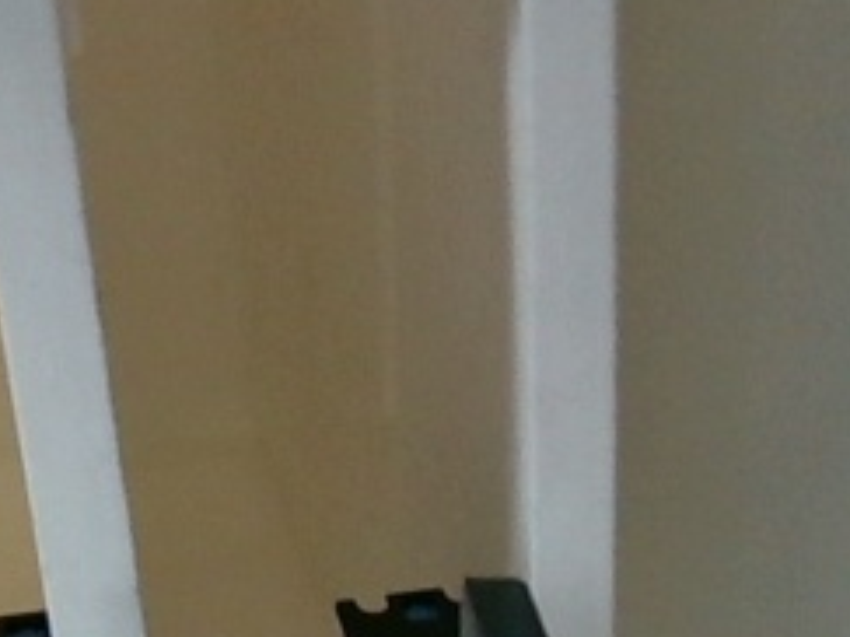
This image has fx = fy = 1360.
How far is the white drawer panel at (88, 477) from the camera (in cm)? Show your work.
Actual span ≈ 1.1 cm
Edges: (30, 486), (120, 473)
Span in the image = √((120 - 30)² + (486 - 473)²) = 91 px
Distance = focal length × actual span / span in the image = 1360 × 1.1 / 91 = 16.4 cm
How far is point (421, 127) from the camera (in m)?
0.223
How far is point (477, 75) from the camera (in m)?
0.188
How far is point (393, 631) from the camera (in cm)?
23.2
